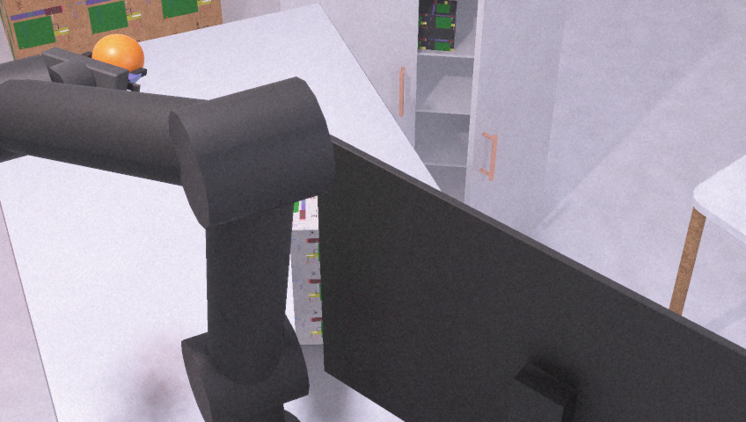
1. Give me the difference in range between the surface at (415, 412) and the surface at (727, 346), the first being farther.
It's 0.36 meters farther away.
2. Give me the difference in range between the surface at (19, 34) and the surface at (305, 337), the first being farther.
It's 1.51 meters farther away.
3. Give me the difference in range between the surface at (602, 156) and the surface at (350, 379), the first being farther.
It's 1.73 meters farther away.
4. Under 0.7 meters from the camera, the surface at (289, 305)?
no
5. Any idea how far the surface at (415, 412) is from the surface at (305, 337)?
About 0.24 meters.
6. Give me the direct distance from the surface at (602, 156) to the surface at (727, 346).
I get 2.17 meters.
